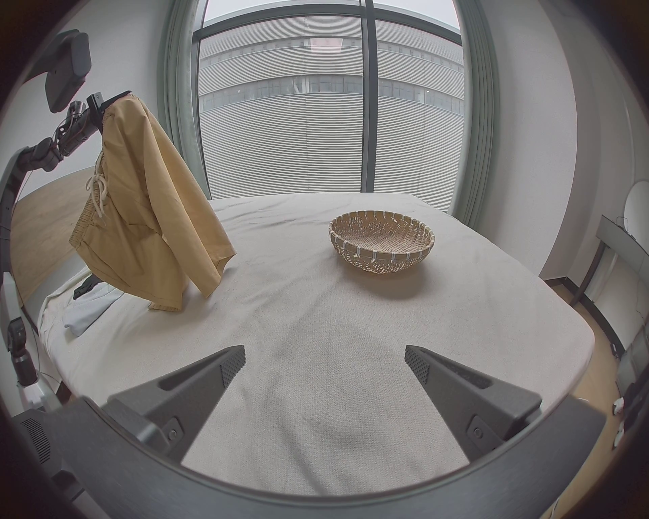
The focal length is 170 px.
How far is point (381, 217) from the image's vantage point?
0.556 meters

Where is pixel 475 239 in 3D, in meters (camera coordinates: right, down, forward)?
(0.619, -0.087, 0.571)

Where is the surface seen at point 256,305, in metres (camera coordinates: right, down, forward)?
(-0.132, 0.087, 0.323)

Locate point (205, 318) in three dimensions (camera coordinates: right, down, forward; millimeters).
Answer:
(-230, 113, 291)

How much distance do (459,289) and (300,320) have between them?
357mm

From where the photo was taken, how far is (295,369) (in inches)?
8.46

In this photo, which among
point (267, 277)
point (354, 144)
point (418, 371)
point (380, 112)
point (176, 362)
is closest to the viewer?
point (418, 371)

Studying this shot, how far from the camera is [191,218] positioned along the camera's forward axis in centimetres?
31.9

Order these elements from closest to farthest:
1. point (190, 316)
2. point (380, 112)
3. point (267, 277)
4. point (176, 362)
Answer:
1. point (176, 362)
2. point (190, 316)
3. point (267, 277)
4. point (380, 112)

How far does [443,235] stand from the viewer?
59.0cm

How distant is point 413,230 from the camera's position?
19.07 inches

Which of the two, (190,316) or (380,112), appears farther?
(380,112)

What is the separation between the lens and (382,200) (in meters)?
1.066

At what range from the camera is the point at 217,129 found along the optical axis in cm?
112.8

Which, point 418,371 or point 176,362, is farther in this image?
point 176,362

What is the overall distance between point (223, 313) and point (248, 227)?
0.452 meters

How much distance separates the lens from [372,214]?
558mm

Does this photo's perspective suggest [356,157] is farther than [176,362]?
Yes

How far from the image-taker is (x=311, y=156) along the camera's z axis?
1.302 metres

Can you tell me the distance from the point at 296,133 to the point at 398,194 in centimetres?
95.7

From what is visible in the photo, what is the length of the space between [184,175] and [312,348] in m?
0.421

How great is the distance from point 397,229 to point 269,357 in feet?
1.641

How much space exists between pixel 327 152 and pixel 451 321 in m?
1.440
